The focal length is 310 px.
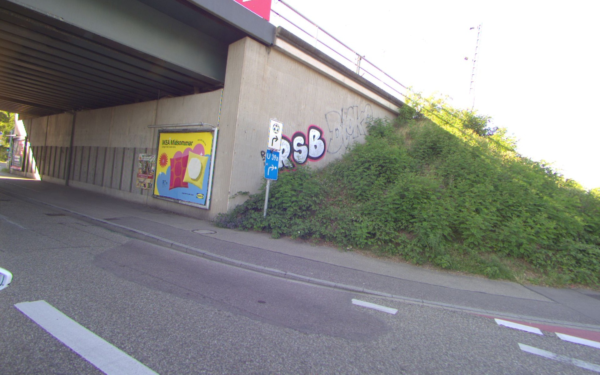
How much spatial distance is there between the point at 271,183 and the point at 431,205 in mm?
4994

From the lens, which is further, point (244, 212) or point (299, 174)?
point (299, 174)

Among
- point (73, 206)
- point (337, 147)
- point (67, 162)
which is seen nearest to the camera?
point (73, 206)

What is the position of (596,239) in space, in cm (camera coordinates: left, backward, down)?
(-851, -890, 121)

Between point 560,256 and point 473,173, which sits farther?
point 473,173

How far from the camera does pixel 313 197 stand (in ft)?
36.0

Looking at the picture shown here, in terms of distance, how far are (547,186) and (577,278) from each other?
331 cm

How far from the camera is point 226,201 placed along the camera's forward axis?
33.8 feet

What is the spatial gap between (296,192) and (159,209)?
20.0ft

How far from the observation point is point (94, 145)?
17.1 meters

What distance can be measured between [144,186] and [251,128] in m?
6.17

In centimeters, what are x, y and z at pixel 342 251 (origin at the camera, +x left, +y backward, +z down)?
(-106, -794, 137)

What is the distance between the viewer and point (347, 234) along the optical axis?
8405mm

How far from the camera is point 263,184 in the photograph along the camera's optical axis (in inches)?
434

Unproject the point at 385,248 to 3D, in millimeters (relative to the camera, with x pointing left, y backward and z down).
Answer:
(-2215, -8093, 1341)

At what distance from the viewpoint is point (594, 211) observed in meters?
10.9

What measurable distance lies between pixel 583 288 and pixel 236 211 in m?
9.37

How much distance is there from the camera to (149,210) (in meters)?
12.1

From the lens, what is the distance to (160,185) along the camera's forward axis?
12644 mm

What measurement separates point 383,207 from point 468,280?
2820 mm

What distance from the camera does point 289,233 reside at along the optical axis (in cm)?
889

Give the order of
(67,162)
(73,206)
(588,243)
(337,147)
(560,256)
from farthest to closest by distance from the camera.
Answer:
(67,162) > (337,147) > (73,206) > (588,243) > (560,256)
